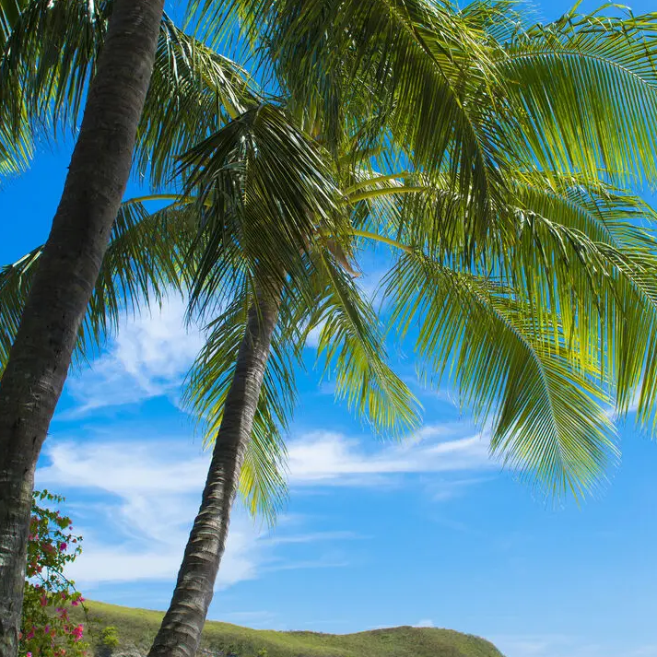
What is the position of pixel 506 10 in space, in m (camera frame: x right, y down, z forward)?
(1.43, -2.56, 7.10)

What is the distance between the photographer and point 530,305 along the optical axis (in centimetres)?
734

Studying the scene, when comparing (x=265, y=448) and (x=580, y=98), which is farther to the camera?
(x=265, y=448)

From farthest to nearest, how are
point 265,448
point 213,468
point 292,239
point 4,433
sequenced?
point 265,448 → point 213,468 → point 292,239 → point 4,433

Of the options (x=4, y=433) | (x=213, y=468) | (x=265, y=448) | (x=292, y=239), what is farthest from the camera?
(x=265, y=448)

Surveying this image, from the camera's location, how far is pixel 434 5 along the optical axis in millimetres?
5493

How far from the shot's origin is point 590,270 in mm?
6380

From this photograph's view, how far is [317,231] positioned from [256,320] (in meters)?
1.29

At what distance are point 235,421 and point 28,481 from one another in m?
3.04

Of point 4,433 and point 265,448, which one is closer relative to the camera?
point 4,433

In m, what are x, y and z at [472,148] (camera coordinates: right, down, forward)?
(0.85, -1.07, 5.26)

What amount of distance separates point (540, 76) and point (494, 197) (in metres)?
1.71

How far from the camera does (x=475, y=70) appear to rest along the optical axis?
215 inches

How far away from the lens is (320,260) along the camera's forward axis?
7437 millimetres

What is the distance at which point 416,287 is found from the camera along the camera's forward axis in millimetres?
8424

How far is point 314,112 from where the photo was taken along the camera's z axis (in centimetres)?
641

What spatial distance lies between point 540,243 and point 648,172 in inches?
47.0

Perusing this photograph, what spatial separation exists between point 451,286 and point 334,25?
10.4 feet

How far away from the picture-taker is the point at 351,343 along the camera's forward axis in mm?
9917

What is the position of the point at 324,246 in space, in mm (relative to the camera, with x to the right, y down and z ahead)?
(-29, -699, 7621)

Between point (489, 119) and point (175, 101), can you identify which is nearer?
point (489, 119)

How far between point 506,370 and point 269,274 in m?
3.78

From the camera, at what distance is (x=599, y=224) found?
7629mm
